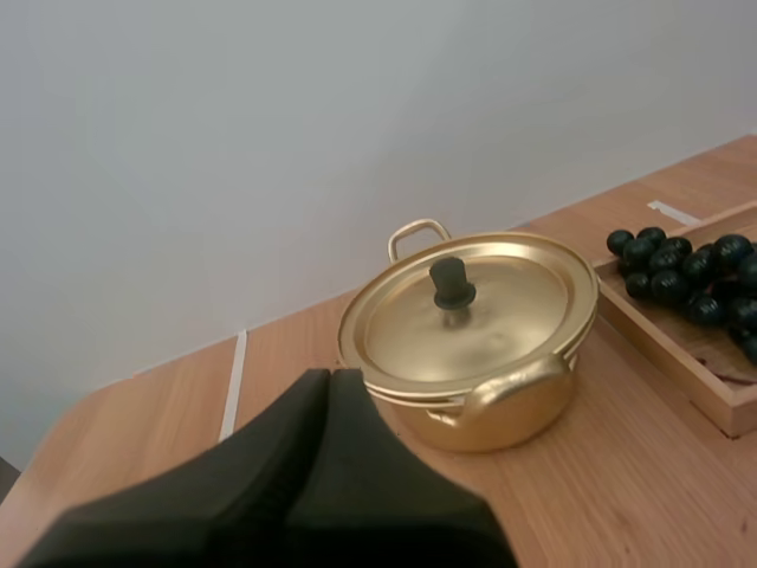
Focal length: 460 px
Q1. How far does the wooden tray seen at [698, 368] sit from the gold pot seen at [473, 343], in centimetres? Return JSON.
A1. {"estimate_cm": 12.7}

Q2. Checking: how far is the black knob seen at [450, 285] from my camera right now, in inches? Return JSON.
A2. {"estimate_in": 11.4}

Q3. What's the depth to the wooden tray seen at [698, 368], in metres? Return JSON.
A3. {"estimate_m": 0.257}

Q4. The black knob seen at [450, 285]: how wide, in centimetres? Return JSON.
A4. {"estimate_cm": 2.1}

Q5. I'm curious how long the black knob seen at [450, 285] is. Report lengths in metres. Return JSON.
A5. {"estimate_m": 0.034}

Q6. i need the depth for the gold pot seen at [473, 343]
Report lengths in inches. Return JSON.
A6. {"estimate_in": 10.5}

